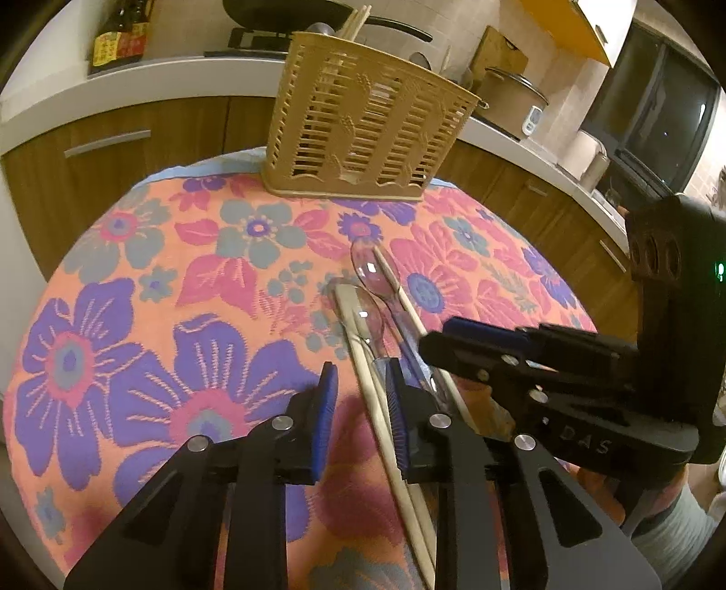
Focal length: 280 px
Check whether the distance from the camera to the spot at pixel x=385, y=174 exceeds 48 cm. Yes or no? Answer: No.
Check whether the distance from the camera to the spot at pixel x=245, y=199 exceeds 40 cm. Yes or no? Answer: No.
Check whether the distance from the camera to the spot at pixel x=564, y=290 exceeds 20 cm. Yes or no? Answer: Yes.
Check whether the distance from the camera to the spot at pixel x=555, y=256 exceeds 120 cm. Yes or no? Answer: No.
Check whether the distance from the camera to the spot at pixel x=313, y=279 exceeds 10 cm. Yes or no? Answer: Yes.
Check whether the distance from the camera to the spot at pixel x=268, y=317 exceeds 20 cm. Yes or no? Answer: No.
